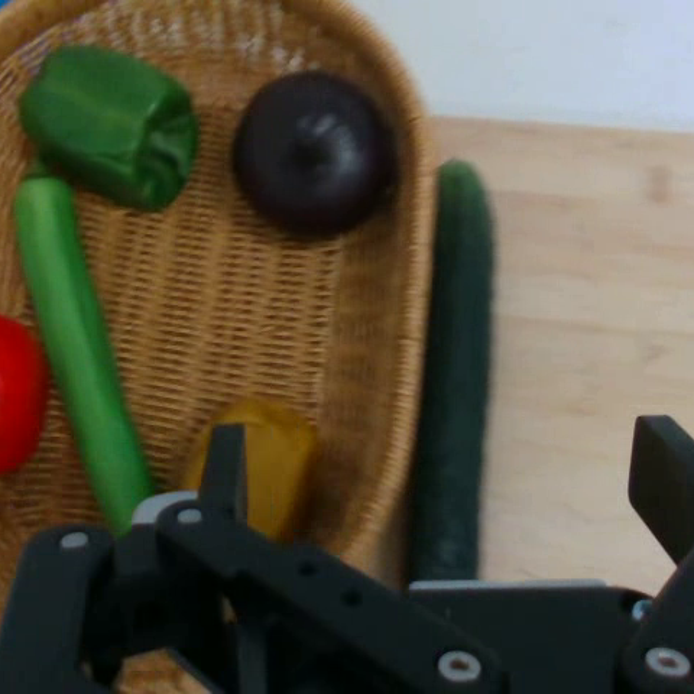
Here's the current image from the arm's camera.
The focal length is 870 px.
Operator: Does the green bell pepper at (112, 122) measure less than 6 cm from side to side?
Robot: No
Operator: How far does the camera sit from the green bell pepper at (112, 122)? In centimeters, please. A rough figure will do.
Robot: About 44 cm
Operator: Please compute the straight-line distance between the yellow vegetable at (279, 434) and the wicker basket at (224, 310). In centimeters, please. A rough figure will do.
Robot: About 10 cm
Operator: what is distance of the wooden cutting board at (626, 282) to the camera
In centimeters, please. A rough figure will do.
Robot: About 45 cm
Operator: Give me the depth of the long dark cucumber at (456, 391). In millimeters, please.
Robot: About 407 mm
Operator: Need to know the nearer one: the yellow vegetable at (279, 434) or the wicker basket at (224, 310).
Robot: The yellow vegetable
